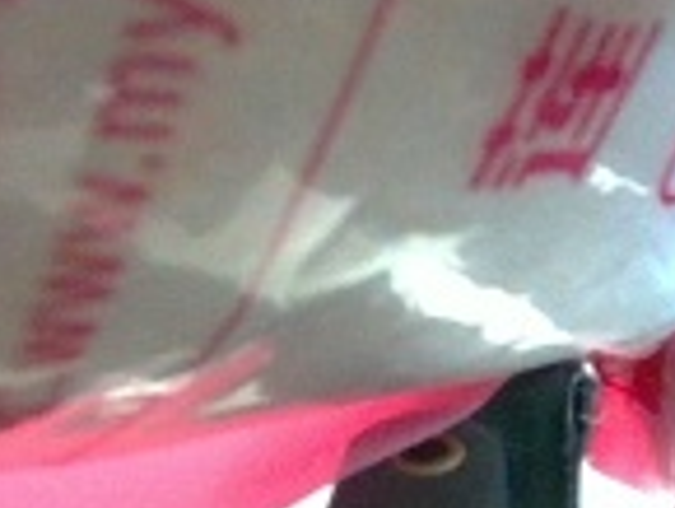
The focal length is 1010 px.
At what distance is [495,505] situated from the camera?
6.8 centimetres

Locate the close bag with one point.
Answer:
(128,58)

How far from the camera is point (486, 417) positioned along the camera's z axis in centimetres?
7.8

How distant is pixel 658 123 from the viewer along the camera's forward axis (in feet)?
0.21

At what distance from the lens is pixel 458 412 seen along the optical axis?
0.252ft

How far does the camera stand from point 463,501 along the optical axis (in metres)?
0.07
